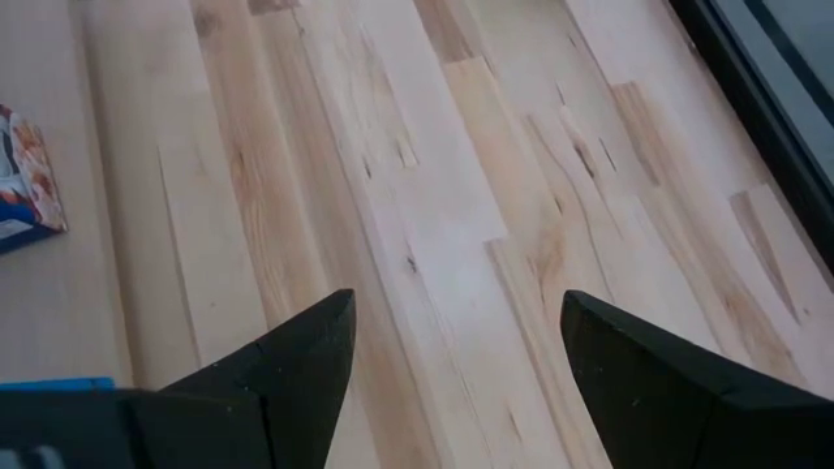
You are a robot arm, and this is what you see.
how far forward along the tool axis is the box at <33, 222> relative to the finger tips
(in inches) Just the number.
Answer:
4.1
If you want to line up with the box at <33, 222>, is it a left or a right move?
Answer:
left
